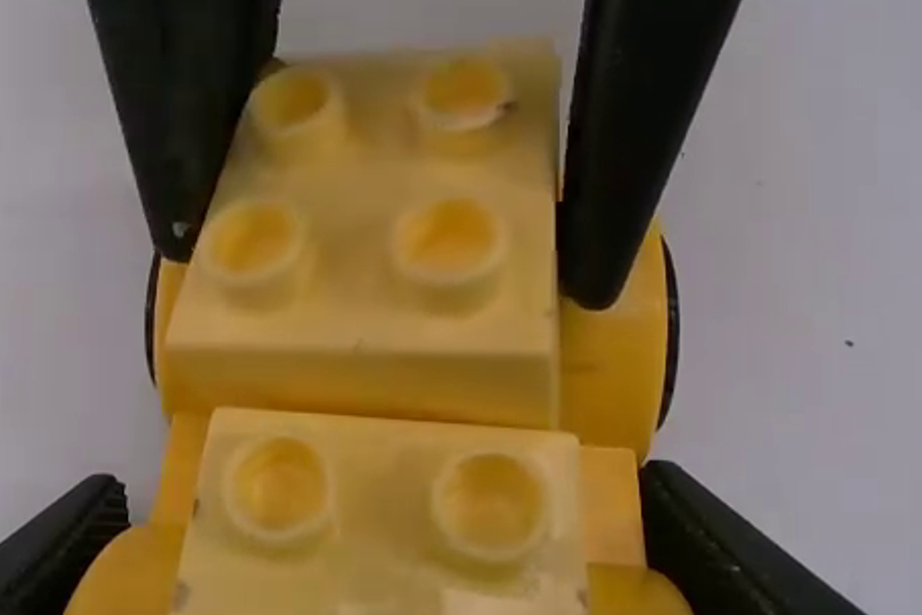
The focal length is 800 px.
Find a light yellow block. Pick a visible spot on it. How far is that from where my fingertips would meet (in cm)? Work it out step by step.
Where the fingertips would meet: pixel (377, 514), depth ~ 9.5 cm
Light yellow block: pixel (371, 563), depth ~ 6.1 cm
Forward = object depth - fingertip depth = 6.1 - 9.5 = -3.4 cm
Right of the fingertips ~ -0.1 cm
Down from the fingertips ~ -0.9 cm
Total distance = sqrt(forward**2 + right**2 + down**2) = sqrt((-3.4)**2 + (-0.1)**2 + (-0.9)**2) = 3.5 cm
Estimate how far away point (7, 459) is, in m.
0.105
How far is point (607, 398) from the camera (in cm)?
8.5
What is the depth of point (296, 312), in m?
0.069
